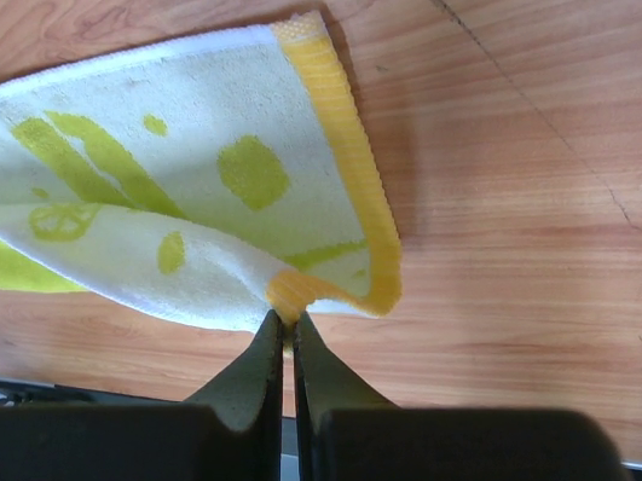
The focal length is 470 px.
(1) How far off is the spot at 411,300 from whoever took this picture? Reply in plain English.
Solution: The camera's distance to the spot at 411,300 comes out to 0.239 m.
(2) how far away is the spot at 247,36 from the camera in this shot
Reply in plain English.
Solution: The distance between the lens and the spot at 247,36 is 0.142 m.
(3) In this picture, how far from the camera is the spot at 93,90? Reply in plain English.
Solution: Looking through the camera, the spot at 93,90 is about 0.171 m away.
